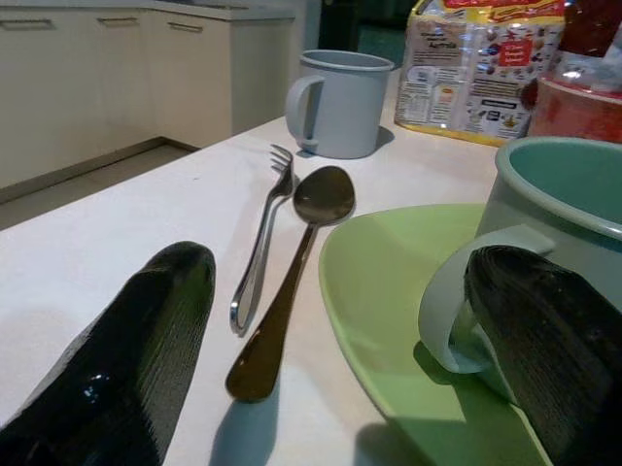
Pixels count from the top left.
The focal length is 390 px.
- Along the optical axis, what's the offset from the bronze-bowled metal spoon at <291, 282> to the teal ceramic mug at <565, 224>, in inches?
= -3.3
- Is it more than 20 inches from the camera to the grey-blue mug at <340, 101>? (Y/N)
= N
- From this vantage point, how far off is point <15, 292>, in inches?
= 7.0
